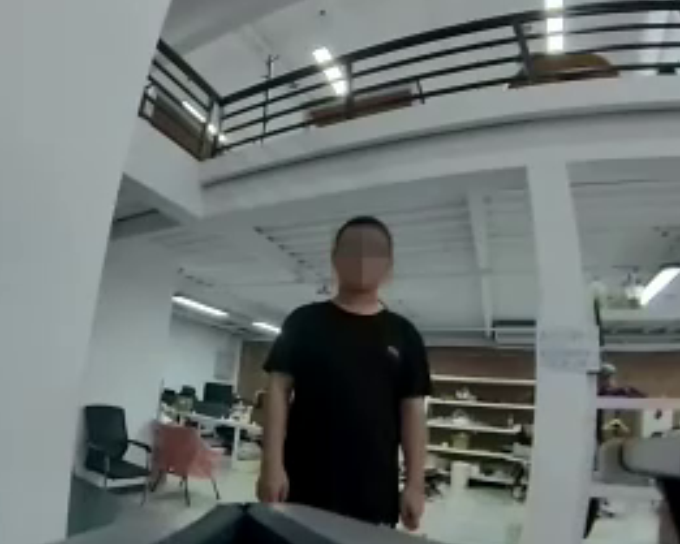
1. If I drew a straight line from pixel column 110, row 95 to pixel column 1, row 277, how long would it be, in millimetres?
396 mm
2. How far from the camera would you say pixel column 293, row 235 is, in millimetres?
3876 mm
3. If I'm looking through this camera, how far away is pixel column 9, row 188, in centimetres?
41.8 cm
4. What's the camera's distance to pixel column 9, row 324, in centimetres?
40.7 cm
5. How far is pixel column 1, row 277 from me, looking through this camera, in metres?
0.401 m
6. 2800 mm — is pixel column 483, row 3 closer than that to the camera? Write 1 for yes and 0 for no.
0
